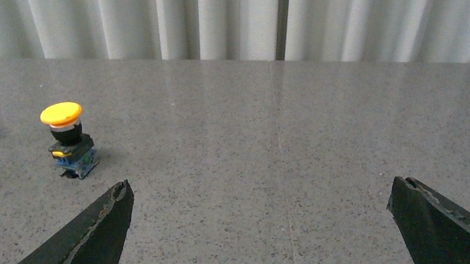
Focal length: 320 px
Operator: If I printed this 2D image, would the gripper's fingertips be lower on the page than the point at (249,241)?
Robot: No
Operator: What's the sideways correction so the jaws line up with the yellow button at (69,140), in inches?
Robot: Left: 7 inches
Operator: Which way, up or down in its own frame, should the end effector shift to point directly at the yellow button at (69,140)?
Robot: Down
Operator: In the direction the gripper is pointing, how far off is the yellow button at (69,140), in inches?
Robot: 8 inches
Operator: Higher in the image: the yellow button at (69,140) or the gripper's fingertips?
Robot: The yellow button at (69,140)
